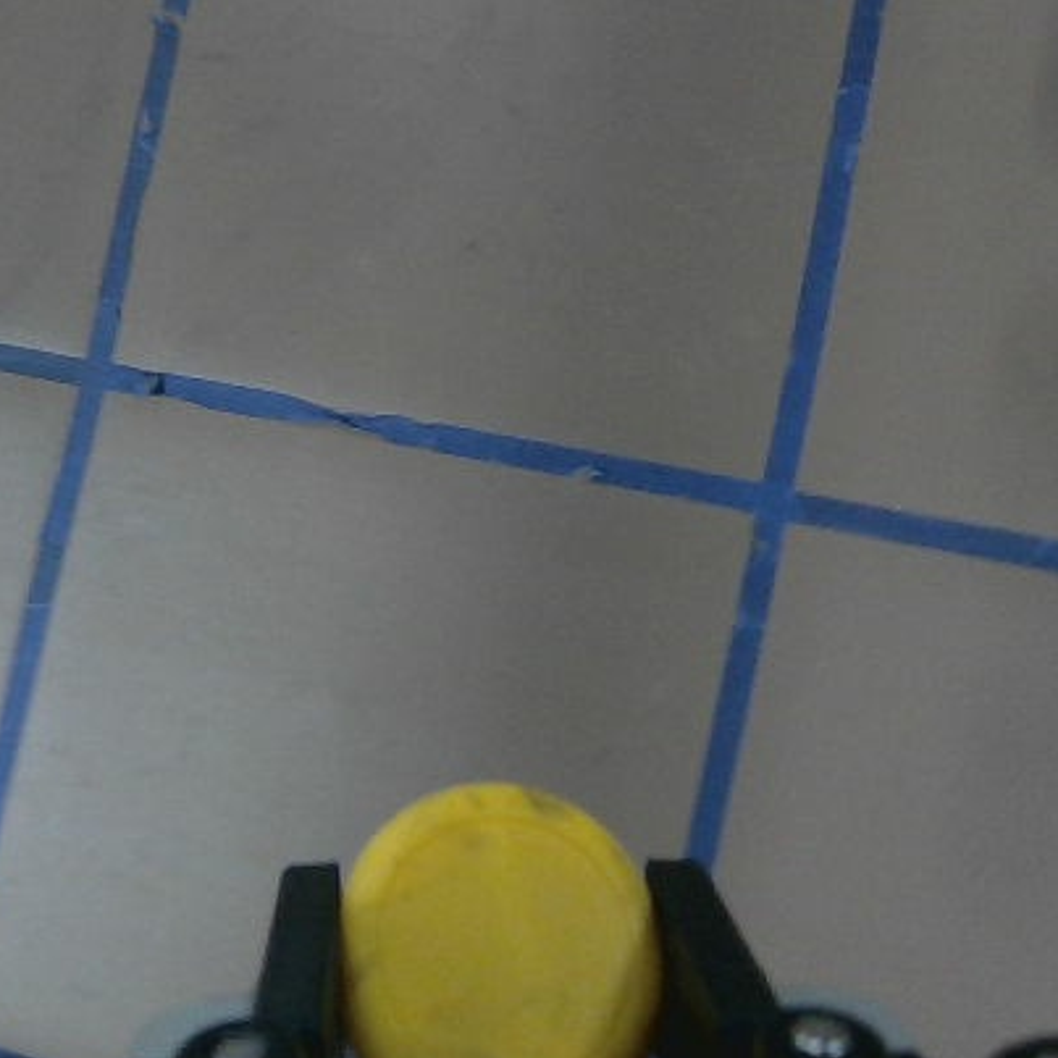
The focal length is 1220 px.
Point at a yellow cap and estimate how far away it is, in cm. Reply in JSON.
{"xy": [497, 912], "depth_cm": 13.5}
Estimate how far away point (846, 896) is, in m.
0.378
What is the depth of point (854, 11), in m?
0.398
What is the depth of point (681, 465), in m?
0.397
